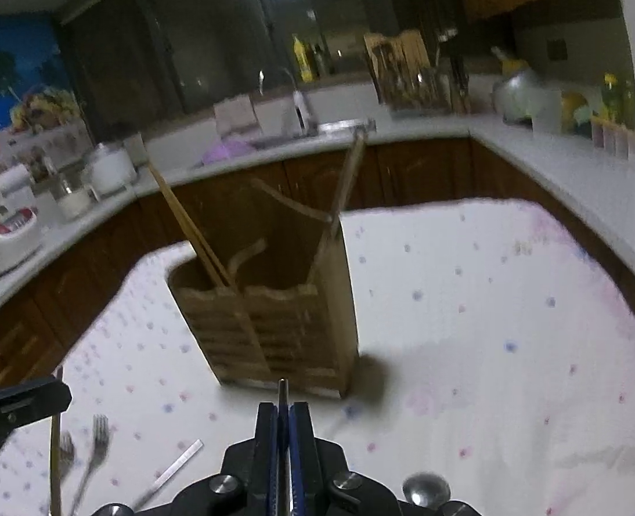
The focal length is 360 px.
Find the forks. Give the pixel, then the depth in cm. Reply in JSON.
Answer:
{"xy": [91, 462], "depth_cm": 26.7}

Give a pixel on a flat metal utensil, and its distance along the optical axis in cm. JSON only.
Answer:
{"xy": [177, 465], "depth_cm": 26.0}

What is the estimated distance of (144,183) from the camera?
1606 millimetres

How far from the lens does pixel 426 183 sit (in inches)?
50.71

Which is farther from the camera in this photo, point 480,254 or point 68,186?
point 68,186

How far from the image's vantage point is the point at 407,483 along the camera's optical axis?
8.50 inches

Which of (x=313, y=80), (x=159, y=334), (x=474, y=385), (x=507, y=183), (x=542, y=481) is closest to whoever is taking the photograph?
(x=542, y=481)

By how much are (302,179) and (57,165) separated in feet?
5.086

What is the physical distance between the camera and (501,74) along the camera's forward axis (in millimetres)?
1451

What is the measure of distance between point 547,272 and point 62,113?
2517 millimetres

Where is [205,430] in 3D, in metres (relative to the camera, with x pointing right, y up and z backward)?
(-0.103, -0.160, -0.294)

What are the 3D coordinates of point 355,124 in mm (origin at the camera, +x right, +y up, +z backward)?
(184, 622, -1576)

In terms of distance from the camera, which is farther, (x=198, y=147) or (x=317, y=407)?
(x=198, y=147)

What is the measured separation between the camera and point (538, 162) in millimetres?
685

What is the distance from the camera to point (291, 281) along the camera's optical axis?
0.331 meters

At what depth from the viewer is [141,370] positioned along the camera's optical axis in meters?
0.393

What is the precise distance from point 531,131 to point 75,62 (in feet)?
8.577

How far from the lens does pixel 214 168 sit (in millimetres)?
1375

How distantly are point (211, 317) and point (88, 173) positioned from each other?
1722 mm
